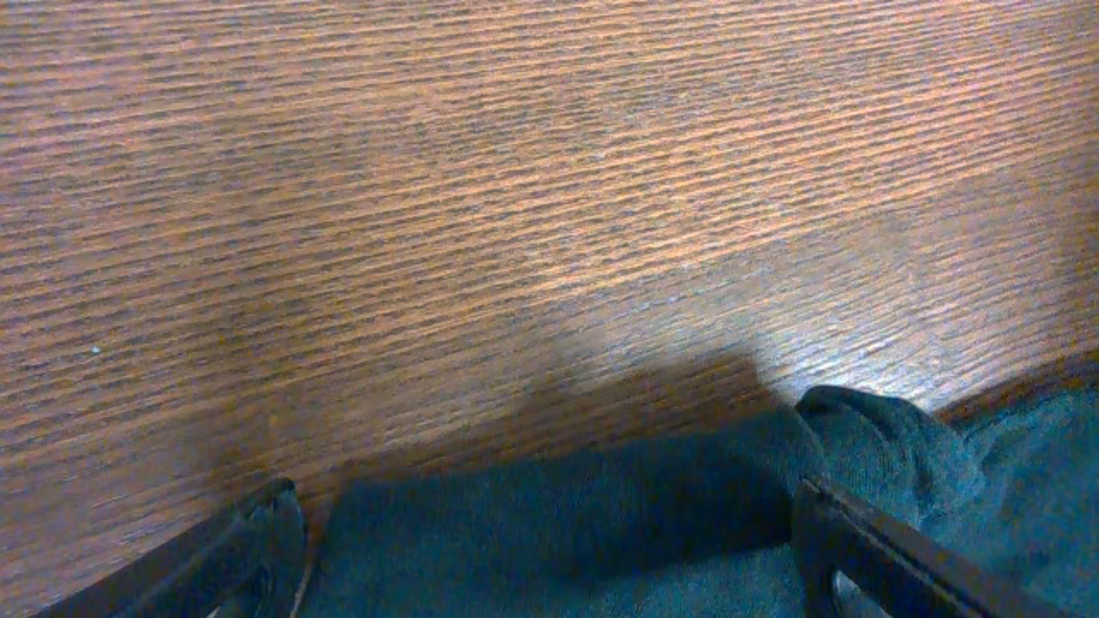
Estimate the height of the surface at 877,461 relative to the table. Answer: 2.5 centimetres.
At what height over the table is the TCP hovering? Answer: 1.8 centimetres.
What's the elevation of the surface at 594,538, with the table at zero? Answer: 1.6 centimetres.
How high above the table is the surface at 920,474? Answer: 2.4 centimetres.
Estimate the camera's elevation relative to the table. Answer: 11.2 centimetres.
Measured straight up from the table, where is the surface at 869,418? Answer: 2.2 centimetres.
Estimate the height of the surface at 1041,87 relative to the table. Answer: 0.0 centimetres.
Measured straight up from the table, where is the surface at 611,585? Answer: 1.6 centimetres.
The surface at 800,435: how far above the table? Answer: 2.3 centimetres.
